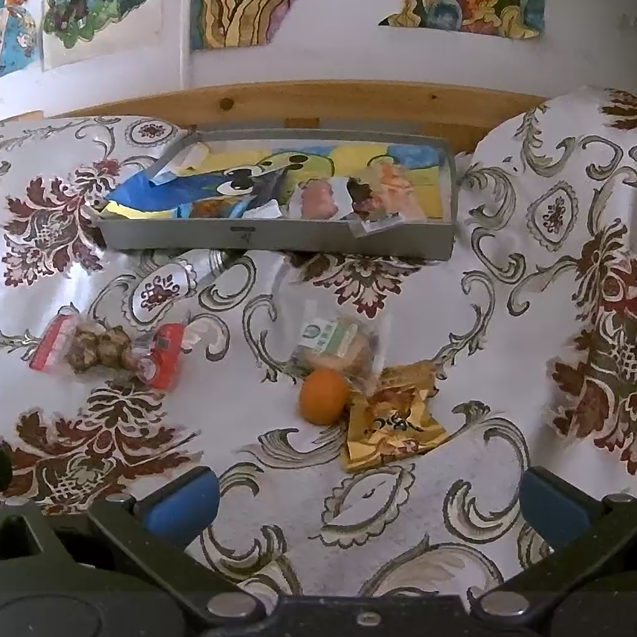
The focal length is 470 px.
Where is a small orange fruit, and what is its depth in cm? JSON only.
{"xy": [325, 397], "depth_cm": 29.9}
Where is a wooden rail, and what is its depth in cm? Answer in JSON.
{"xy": [301, 97], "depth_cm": 55.3}
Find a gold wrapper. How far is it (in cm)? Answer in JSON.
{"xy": [392, 420], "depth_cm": 28.8}
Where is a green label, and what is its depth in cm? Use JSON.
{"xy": [336, 343], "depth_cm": 33.5}
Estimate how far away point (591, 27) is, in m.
0.50
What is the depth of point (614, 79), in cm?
54.4
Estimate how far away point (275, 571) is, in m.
0.20
